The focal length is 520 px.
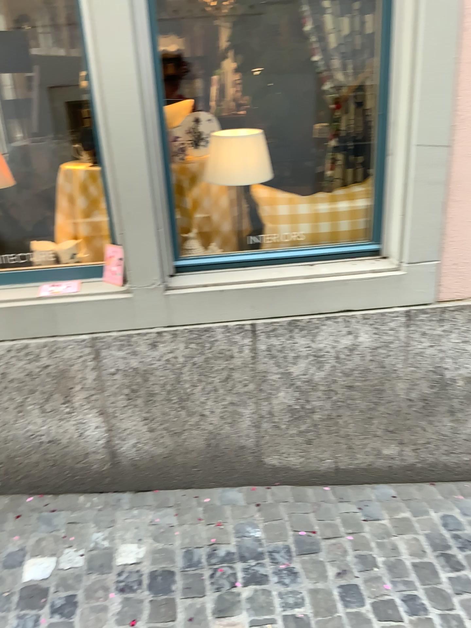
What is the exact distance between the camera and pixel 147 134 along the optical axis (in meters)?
1.76

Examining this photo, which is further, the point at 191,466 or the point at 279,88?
the point at 279,88

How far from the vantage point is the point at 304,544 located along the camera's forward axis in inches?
78.3

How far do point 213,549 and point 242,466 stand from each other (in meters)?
0.39

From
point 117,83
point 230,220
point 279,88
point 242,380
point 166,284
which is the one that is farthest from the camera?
point 279,88

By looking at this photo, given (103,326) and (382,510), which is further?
(382,510)

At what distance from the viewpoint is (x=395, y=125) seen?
196 centimetres

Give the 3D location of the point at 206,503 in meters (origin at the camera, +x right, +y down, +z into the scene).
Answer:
(-0.12, 0.81, 2.18)

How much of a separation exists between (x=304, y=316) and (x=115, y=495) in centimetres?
109

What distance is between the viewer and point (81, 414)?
2115mm

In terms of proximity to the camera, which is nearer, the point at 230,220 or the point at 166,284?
the point at 166,284

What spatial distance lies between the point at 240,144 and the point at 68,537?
5.40 ft

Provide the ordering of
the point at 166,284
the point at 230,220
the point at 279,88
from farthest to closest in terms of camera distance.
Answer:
the point at 279,88, the point at 230,220, the point at 166,284

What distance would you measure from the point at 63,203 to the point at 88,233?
0.19 metres

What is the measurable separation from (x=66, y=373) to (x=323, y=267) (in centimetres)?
110

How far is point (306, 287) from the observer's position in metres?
2.03

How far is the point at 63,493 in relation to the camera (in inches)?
87.2

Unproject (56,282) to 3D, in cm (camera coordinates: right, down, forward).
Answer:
(-71, -10, 208)

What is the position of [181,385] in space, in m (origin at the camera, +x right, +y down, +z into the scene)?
(-0.21, 0.31, 2.10)

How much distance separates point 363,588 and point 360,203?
1453 millimetres

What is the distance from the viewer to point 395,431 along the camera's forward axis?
226 centimetres

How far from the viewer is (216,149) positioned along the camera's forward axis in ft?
6.85

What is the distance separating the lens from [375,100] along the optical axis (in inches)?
84.6
